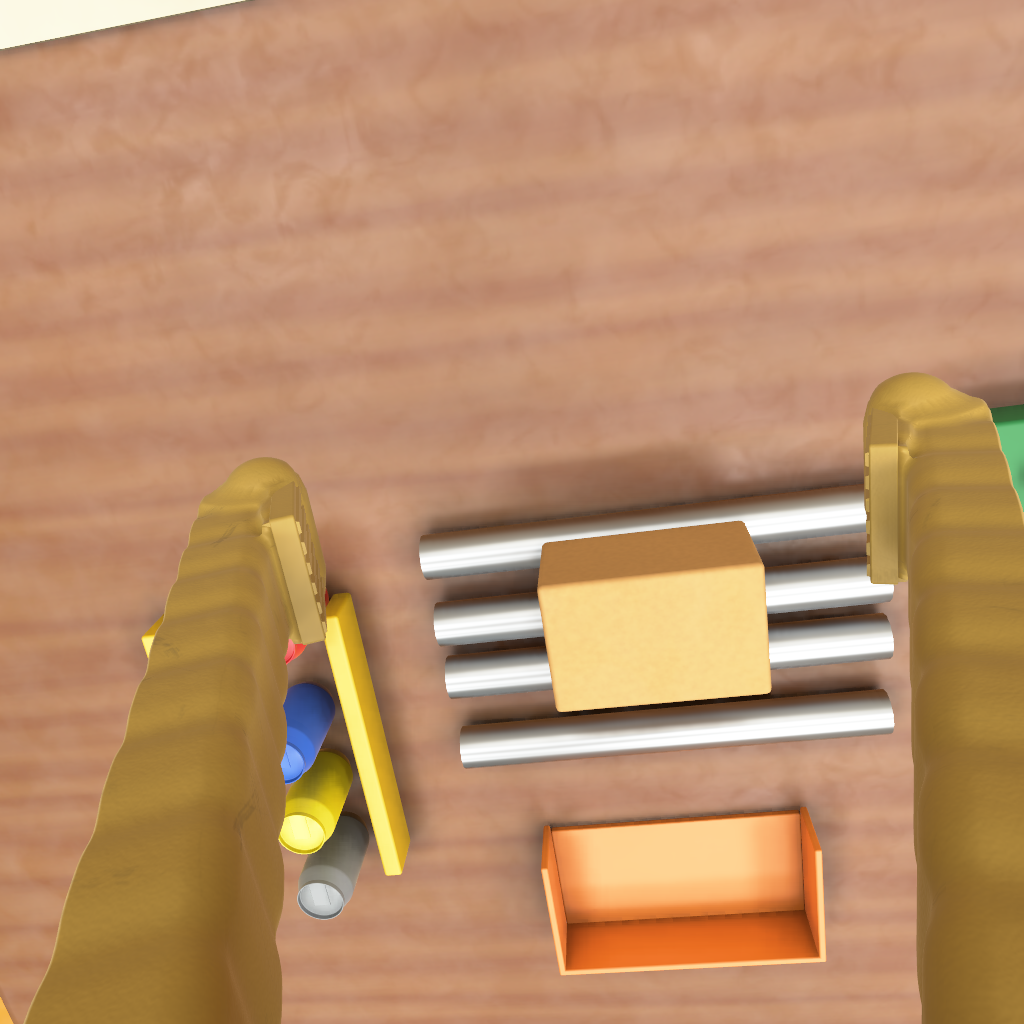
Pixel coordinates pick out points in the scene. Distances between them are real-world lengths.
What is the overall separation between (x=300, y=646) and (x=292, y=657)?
0.035 feet

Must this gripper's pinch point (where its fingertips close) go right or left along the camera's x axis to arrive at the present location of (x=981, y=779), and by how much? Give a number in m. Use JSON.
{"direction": "right", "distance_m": 0.030}

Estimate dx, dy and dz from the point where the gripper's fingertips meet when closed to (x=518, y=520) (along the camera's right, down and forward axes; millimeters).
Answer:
(-13, 13, 465)

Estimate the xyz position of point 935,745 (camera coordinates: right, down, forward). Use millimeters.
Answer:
(48, 26, 100)

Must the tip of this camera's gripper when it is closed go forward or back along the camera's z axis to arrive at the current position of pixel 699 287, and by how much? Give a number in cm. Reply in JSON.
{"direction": "forward", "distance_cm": 39.0}

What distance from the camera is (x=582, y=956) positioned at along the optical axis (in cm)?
79.8

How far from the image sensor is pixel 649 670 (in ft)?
1.986

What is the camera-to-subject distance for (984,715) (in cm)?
10.0

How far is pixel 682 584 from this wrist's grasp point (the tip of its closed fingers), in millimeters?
364

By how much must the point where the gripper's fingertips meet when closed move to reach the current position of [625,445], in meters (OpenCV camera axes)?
(0.068, -0.044, 0.436)

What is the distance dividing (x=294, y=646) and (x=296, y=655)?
16 mm

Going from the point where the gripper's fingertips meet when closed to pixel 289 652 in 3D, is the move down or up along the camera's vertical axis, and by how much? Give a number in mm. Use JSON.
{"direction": "down", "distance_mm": 111}

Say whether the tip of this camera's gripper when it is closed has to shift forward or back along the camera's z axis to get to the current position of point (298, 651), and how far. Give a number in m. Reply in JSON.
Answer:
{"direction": "forward", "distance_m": 0.429}

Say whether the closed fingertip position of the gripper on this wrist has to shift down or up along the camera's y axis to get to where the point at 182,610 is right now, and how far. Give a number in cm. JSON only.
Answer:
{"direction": "down", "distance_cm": 2.4}

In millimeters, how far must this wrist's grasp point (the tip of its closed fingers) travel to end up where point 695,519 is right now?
437

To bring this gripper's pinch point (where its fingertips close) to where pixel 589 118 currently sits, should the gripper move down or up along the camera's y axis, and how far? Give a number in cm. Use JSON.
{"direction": "up", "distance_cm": 25.7}

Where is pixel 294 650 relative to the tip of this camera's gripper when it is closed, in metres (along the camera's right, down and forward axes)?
(-0.179, 0.108, 0.419)

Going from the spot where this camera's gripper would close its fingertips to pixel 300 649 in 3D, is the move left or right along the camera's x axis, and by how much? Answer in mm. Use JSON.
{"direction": "left", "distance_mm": 177}

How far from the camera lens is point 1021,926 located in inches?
2.89
